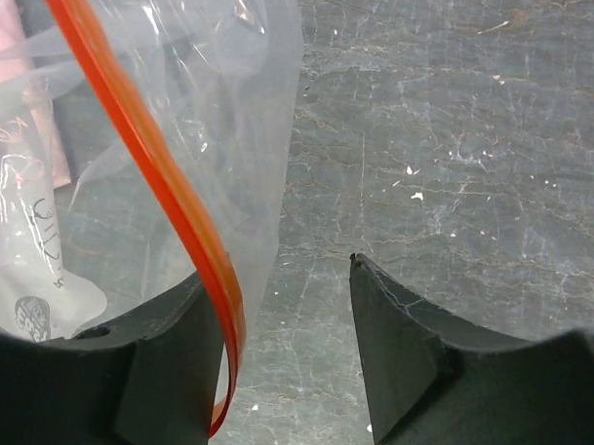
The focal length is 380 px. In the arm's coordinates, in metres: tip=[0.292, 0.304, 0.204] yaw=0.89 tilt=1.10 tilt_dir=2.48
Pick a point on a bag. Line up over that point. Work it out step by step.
Bag: at (187, 67)
Where the gripper would land: (302, 278)
Gap right in the picture ≈ -0.110 m
Gap up in the picture ≈ 0.204 m
Picture right, in the arm's axes = (cos(yaw), sin(yaw)) = (cos(0.89), sin(0.89)) = (0.629, 0.777)
Picture up, in the arm's axes = (-sin(yaw), cos(yaw)) = (-0.777, 0.629)
Move = gap right × picture right + gap up × picture up = -0.110 × (0.629, 0.777) + 0.204 × (-0.777, 0.629) = (-0.228, 0.043) m
Goal = tip + move = (0.292, 0.304) + (-0.228, 0.043) = (0.064, 0.347) m
Distance to move = √((-0.228)² + 0.043²) = 0.232 m
Lined up before moving (within 0.02 m)? 0.232 ≥ 0.02, so no
